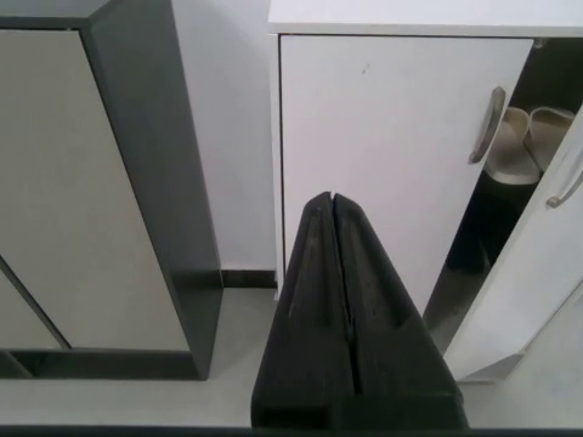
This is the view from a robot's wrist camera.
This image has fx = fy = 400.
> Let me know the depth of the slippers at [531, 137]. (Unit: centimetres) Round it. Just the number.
57
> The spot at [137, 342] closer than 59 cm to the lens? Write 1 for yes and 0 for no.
0
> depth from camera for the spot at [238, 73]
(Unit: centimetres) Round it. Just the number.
68
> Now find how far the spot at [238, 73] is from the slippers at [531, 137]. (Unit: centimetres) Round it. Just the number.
47
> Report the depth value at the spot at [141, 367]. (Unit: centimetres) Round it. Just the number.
88
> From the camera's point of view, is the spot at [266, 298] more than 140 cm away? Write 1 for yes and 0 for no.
0
